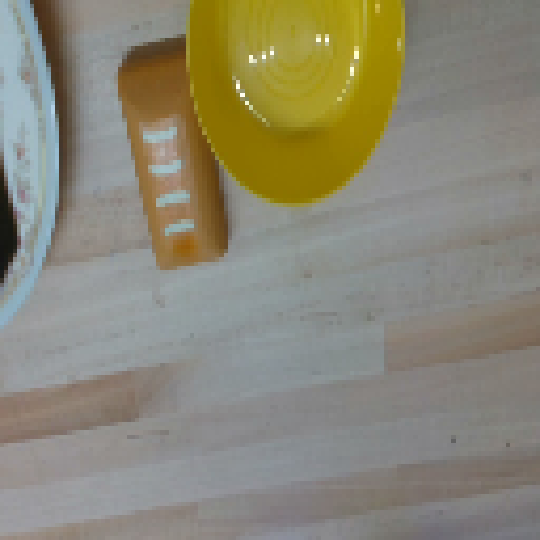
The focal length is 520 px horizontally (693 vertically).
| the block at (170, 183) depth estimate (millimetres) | 333 |
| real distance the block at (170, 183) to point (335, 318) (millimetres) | 139 |
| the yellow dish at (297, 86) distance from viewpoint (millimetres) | 331 |
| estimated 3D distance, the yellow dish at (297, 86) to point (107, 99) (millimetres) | 123 |
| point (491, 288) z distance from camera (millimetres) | 375 |
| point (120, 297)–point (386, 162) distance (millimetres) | 202 |
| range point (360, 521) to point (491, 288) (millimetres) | 185 |
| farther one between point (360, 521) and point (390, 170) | point (360, 521) |
